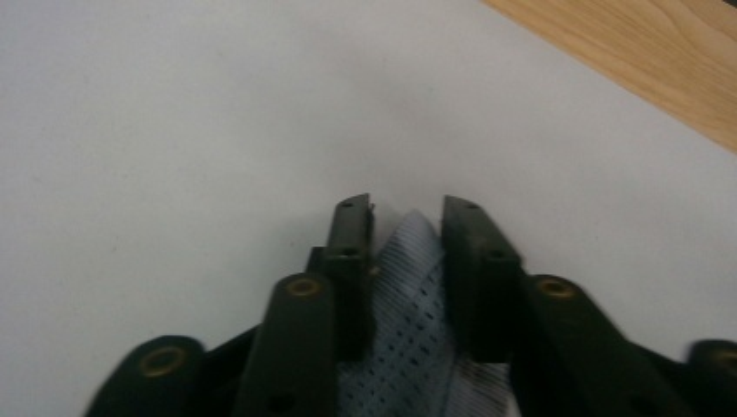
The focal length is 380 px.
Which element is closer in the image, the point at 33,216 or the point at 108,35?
the point at 33,216

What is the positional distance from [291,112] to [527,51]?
3.54 inches

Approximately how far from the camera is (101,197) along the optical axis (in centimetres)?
11.6

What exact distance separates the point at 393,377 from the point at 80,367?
84 mm

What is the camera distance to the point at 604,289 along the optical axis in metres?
0.111

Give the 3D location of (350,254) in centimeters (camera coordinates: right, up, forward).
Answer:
(-0.3, -0.9, 7.3)

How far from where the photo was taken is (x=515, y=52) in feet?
0.456

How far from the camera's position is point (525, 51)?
0.140 meters

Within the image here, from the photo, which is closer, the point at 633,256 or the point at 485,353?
the point at 485,353

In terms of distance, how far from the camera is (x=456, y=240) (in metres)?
0.085

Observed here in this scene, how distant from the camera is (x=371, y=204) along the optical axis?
11.2 centimetres

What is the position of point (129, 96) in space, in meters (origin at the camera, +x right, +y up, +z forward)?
(-0.081, 0.038, 0.128)

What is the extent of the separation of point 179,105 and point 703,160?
17.8cm

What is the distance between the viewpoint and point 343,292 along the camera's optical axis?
0.072 m

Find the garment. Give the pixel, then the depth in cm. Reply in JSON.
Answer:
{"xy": [409, 294], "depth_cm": 8.7}

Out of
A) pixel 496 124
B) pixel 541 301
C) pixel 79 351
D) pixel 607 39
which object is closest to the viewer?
pixel 541 301

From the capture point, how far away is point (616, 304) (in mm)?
110

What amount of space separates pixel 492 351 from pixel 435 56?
0.104 m
